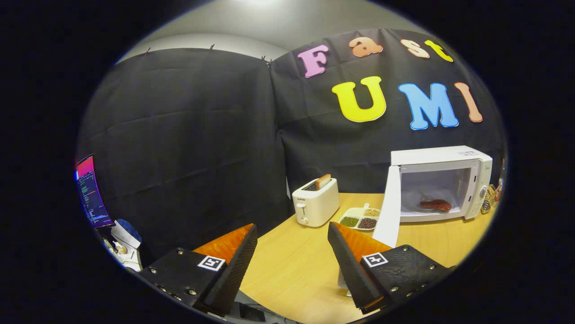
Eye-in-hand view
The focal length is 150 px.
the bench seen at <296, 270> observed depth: 0.306 metres.
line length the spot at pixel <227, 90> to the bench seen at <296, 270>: 1.003 metres.
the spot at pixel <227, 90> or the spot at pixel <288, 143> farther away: The spot at pixel <288, 143>.
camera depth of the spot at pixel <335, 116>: 0.786 metres.
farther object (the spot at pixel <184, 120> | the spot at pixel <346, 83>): The spot at pixel <346, 83>.
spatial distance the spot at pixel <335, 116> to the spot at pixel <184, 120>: 0.820 metres.
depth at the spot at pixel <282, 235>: 0.498 metres.
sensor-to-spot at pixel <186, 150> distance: 0.561 metres.
